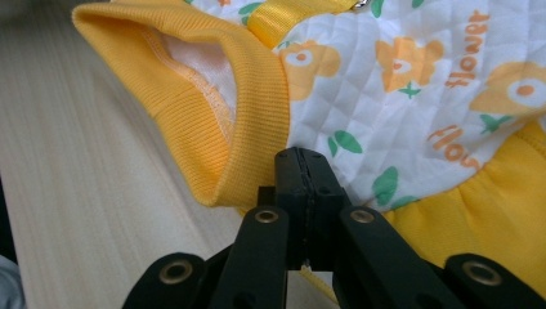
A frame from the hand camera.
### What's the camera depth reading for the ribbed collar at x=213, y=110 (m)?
0.105

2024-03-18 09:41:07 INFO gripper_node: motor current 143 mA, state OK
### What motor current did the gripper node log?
143 mA

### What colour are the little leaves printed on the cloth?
The printed leaves are green.

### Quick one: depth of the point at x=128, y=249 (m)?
0.121

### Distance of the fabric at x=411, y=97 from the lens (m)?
0.105

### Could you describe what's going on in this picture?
A black gripper is positioned over a quilted white garment with a flower print and yellow trim. The garment is lying on a pale surface with a faint wood-like grain.

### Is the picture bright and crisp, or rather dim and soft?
It is rather dim and a little soft, with darker areas towards the left.

